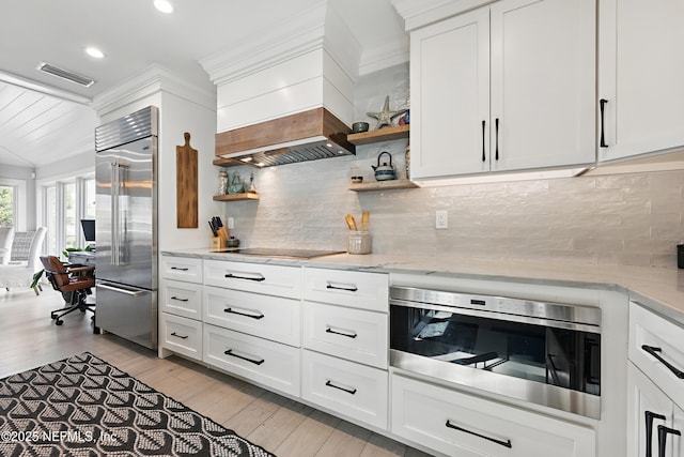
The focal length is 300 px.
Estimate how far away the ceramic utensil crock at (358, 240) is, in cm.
217.0
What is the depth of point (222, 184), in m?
2.990
